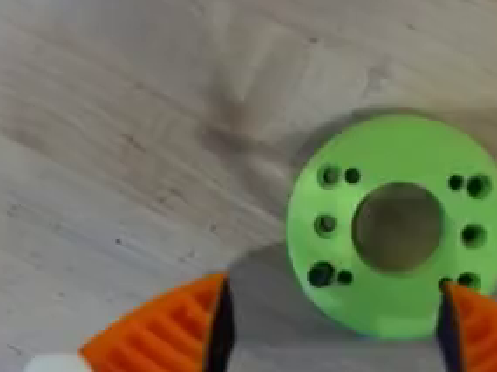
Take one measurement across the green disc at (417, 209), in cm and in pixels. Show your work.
Actual size: about 8.9 cm
Opposite edges: (306, 290), (490, 158)
Apparent size = sqrt((490 - 306)^2 + (290 - 158)^2) = 226 px
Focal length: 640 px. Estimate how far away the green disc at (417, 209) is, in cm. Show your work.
Depth = focal length * actual size / apparent size = 640 * 8.9 / 226 = 25.2 cm
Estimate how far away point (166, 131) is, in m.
0.272
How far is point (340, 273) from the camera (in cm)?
25.8
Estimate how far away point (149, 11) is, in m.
0.267
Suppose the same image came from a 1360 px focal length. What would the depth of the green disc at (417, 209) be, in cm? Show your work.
Depth = focal length * actual size / apparent size = 1360 * 8.9 / 226 = 53.6 cm
